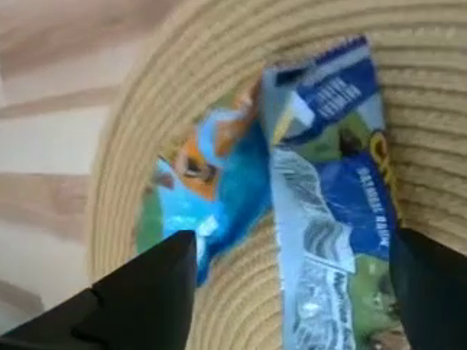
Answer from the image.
<question>From the gripper's perspective, how far above or below its aim is the blue-and-silver bar at pixel <326, 181> in centimeters?</question>
<answer>up 1.0</answer>
<question>How much farther forward along the tool axis is the bright blue bar at pixel <208, 188> than the fingertips in centimeters?</question>
<answer>4.6</answer>
<question>Is the bright blue bar at pixel <208, 188> leftwards compared to the claw? (yes/no)</question>
<answer>Yes</answer>
<question>How far in front of the tool tip does the blue-and-silver bar at pixel <326, 181> sit along the gripper's axis, ignoring sideways offset in centimeters?</question>
<answer>2.0</answer>
